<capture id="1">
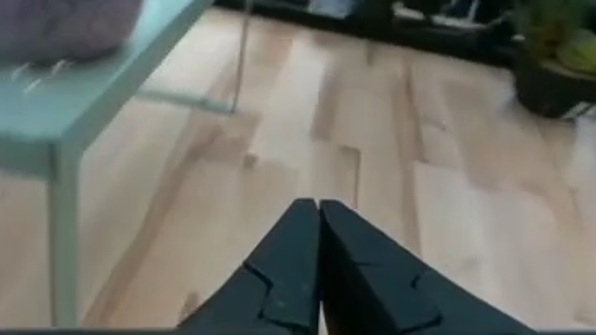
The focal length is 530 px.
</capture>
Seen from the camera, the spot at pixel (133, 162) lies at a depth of 40.4cm.
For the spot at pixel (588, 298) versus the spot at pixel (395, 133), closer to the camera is the spot at pixel (588, 298).
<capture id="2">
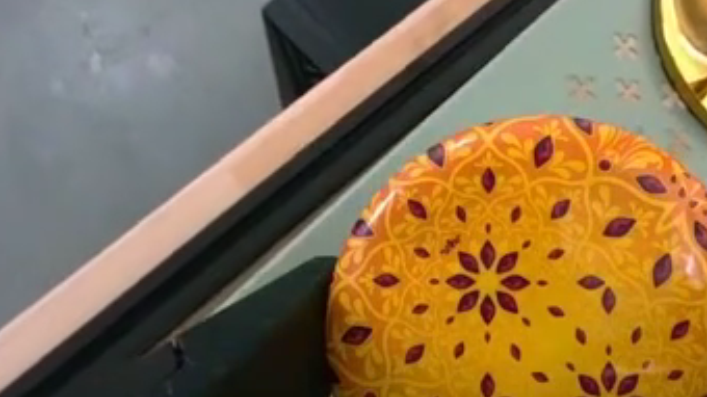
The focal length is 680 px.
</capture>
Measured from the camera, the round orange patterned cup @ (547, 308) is 8.8cm away.
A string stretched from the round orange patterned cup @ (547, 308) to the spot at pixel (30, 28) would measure 130.6cm.
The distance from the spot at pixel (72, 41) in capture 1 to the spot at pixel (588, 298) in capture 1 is 36.6cm.
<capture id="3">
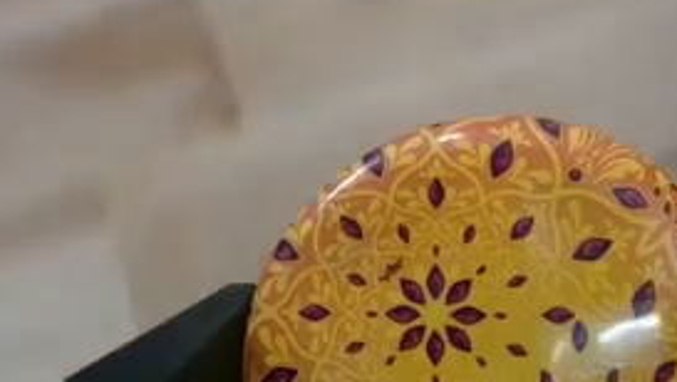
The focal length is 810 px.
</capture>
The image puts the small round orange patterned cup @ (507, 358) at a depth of 8.8cm.
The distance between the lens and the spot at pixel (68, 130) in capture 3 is 18.6cm.
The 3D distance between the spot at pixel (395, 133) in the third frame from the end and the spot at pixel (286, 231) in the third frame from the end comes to 45.5cm.
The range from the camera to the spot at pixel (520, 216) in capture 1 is 45.0cm.
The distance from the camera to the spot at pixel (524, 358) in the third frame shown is 8.8cm.
